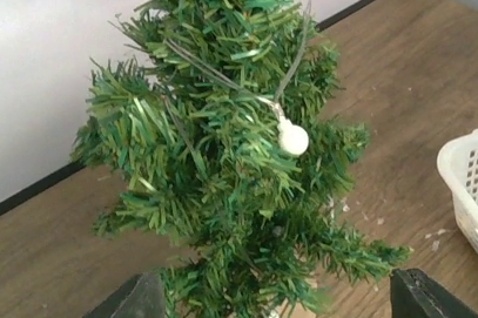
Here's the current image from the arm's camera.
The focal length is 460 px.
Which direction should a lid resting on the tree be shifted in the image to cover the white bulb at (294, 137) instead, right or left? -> Right.
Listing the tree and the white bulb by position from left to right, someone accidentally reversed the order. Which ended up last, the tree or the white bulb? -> The tree.
